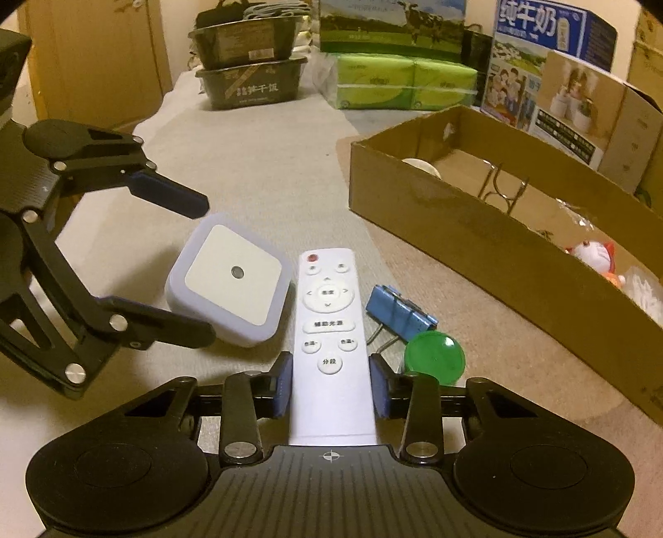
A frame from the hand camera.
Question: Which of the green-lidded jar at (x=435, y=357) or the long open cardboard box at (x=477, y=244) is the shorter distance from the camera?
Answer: The green-lidded jar.

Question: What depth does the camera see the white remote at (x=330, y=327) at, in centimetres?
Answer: 14.8 centimetres.

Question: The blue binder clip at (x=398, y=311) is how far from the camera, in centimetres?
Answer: 16.7 centimetres.

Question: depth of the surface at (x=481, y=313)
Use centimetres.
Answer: 19.4 centimetres.

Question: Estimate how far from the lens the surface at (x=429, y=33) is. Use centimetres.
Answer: 40.2 centimetres.

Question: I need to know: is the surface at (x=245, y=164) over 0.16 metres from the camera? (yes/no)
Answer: Yes.

